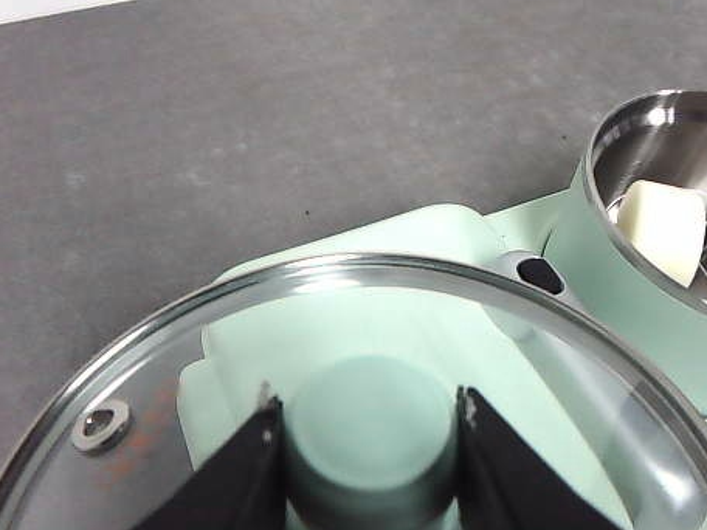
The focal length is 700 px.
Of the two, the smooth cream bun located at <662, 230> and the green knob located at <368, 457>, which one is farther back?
The smooth cream bun.
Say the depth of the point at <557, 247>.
38.5 cm.
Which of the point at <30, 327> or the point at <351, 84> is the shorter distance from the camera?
The point at <30, 327>.
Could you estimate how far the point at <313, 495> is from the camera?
9.9 cm.
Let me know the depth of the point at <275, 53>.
60.3 cm.
